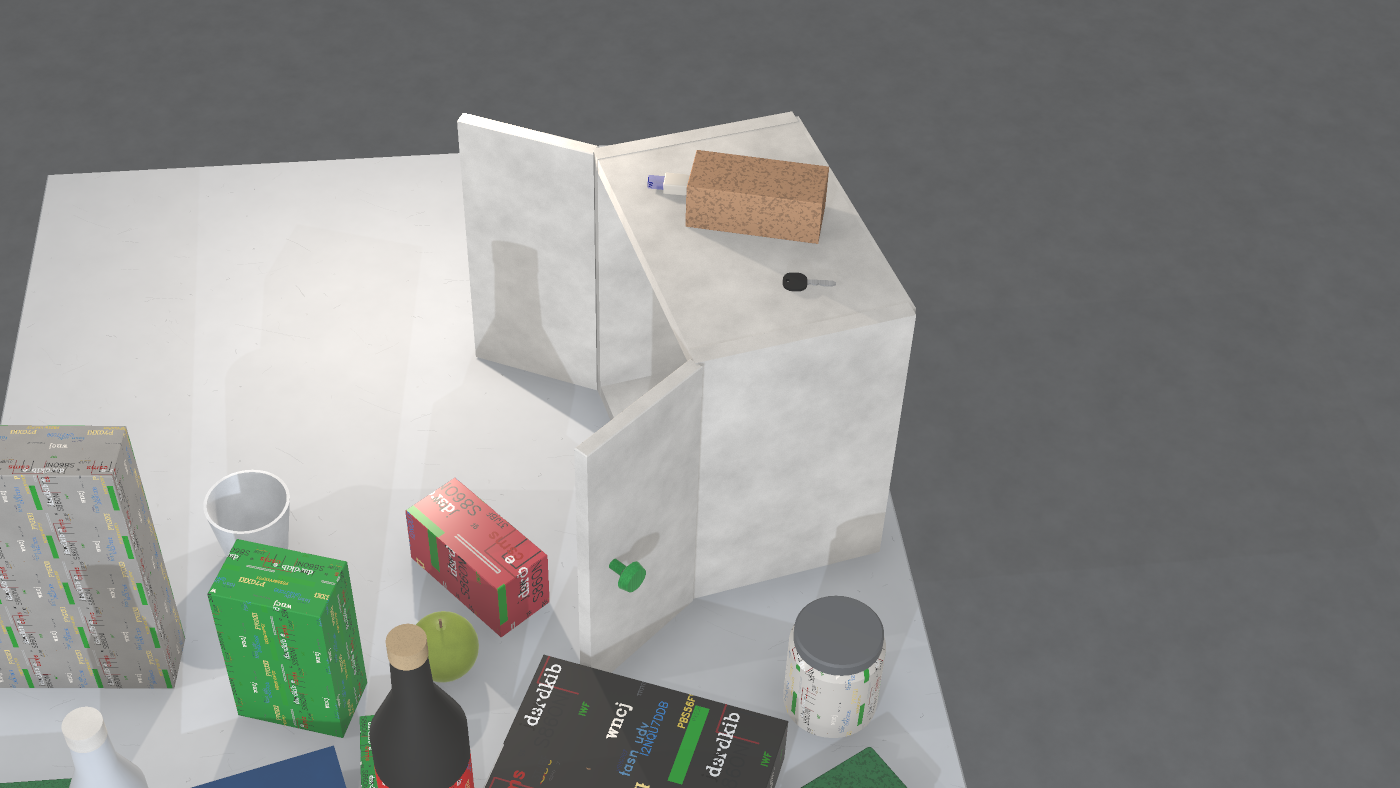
Q: Straight-line distance, the bottle seen at (x=418, y=722) to the box seen at (x=756, y=196)? In m, please.
A: Around 0.55 m
Q: How far are point (x=214, y=505) and point (x=664, y=329) from each other? In m, please.
A: Around 0.49 m
Q: Compare the box seen at (x=756, y=196) with point (x=276, y=345): which one is closer to the camera?
A: The box seen at (x=756, y=196)
Q: Would point (x=1344, y=106) be farther from the viewpoint than the bottle seen at (x=418, y=722)? Return a boolean.
A: True
Q: Work out which of point (x=613, y=767) and point (x=880, y=197) is closer to the camera.
A: Point (x=613, y=767)
Q: What's the distance to point (x=214, y=505) from the camera position? In m, please.
A: Around 1.75 m
Q: Tell me the depth offset from point (x=664, y=329) to point (x=860, y=109). In m, please.
A: Around 1.82 m
